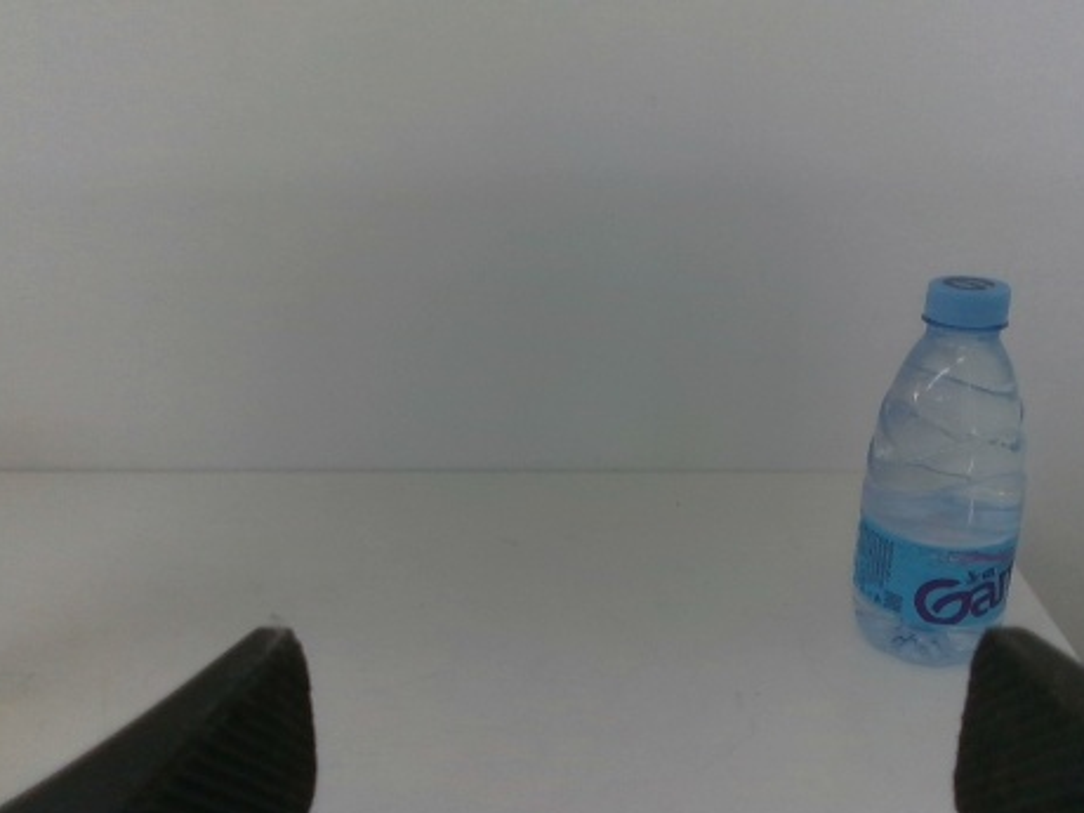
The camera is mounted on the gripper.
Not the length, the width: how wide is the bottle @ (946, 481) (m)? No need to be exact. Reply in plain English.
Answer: Around 0.06 metres, I'd say.
